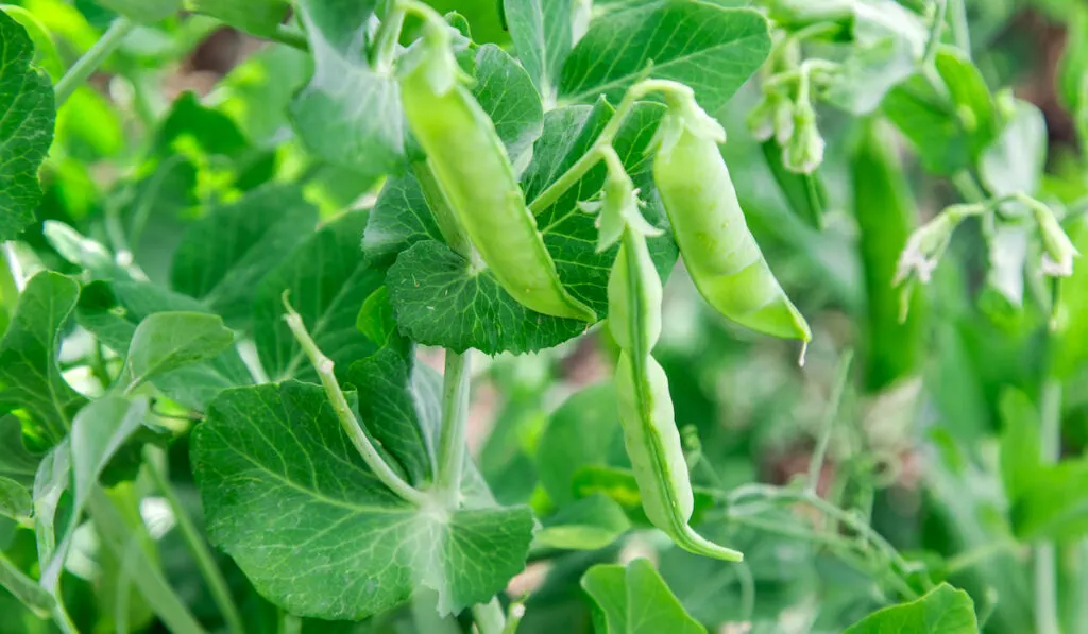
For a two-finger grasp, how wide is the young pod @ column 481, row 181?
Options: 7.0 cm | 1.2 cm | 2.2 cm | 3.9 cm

1.2 cm

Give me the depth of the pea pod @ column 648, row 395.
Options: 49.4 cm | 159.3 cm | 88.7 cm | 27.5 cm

27.5 cm

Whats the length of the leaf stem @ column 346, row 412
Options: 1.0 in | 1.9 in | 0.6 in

1.9 in

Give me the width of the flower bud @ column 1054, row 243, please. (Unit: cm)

0.7 cm

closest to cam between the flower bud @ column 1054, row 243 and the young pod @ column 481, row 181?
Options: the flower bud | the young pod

the young pod

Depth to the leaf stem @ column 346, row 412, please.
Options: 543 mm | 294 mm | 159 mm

294 mm

